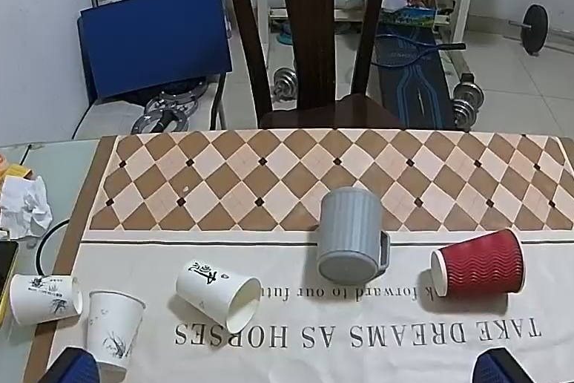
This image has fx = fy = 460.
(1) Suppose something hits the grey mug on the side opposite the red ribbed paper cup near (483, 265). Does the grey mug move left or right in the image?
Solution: Right.
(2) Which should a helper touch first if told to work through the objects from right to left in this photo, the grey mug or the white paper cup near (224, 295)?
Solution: The grey mug.
